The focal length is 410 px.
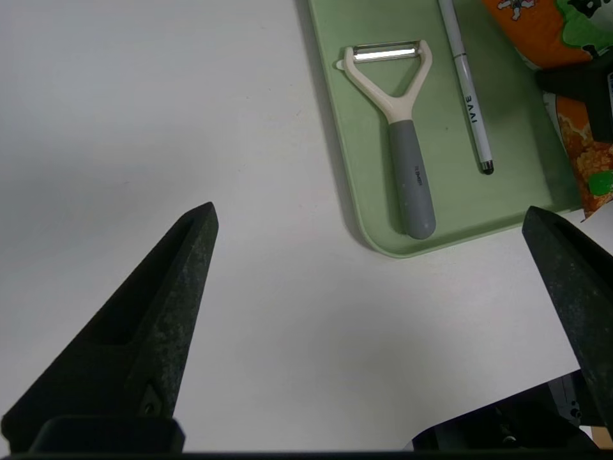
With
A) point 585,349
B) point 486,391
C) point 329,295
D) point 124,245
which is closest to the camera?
point 585,349

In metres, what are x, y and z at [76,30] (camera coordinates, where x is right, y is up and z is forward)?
(-0.144, 0.125, 0.269)

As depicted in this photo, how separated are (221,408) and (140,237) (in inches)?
5.12

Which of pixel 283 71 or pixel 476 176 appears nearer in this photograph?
pixel 283 71

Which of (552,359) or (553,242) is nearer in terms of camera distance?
(553,242)

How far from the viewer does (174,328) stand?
0.091 metres

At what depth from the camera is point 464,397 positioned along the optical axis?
321 millimetres

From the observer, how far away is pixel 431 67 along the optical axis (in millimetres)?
305

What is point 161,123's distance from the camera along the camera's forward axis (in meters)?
0.278

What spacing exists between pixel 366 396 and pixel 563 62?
0.937 ft

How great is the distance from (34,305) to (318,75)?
240mm

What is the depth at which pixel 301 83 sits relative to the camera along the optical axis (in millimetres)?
292

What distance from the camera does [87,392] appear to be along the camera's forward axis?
68mm

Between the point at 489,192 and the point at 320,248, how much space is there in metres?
0.142

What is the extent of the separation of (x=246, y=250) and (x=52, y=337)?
133mm

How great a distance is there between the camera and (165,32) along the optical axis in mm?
277

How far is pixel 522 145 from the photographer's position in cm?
31.9

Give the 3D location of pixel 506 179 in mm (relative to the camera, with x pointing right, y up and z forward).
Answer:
(160, 40, 317)

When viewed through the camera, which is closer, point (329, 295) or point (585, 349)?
point (585, 349)

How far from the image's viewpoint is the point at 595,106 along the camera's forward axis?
25.0 centimetres

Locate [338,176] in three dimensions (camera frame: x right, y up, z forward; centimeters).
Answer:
(2.4, 3.9, 29.9)

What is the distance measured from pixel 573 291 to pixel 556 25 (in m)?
0.262

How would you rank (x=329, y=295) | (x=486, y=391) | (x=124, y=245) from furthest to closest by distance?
(x=486, y=391)
(x=329, y=295)
(x=124, y=245)
